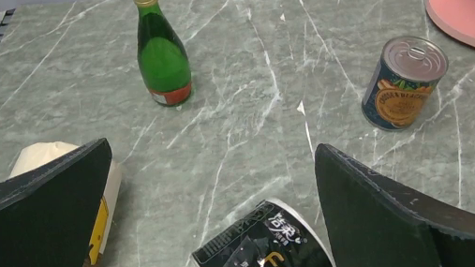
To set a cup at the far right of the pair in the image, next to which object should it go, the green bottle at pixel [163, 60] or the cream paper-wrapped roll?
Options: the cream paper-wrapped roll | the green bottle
the green bottle
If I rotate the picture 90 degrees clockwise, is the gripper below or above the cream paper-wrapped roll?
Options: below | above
below
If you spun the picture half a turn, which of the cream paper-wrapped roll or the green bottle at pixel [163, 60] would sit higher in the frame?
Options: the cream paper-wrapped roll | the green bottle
the cream paper-wrapped roll
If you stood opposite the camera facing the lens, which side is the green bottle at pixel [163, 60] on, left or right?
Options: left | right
right
